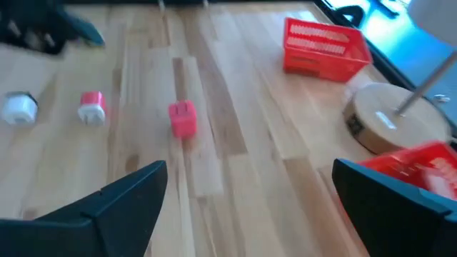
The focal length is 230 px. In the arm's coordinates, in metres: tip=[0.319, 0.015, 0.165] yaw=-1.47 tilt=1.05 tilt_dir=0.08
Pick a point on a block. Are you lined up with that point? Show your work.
Block: pixel (181, 110)
Spot straight below the gripper: (237, 252)
Error right in the picture ≈ -0.075 m
Error up in the picture ≈ 0.161 m
Picture right, in the arm's axes = (cos(yaw), sin(yaw)) = (cos(-1.47), sin(-1.47)) = (0.101, -0.995)
Picture up, in the arm's axes = (-sin(yaw), cos(yaw)) = (0.995, 0.101)
Move = error right × picture right + error up × picture up = -0.075 × (0.101, -0.995) + 0.161 × (0.995, 0.101) = (0.153, 0.091) m
Goal = tip + move = (0.319, 0.015) + (0.153, 0.091) = (0.472, 0.106) m
Length of the move = √(0.153² + 0.091²) = 0.178 m
Lined up (within 0.02 m)? 0.178 ≥ 0.02, so no
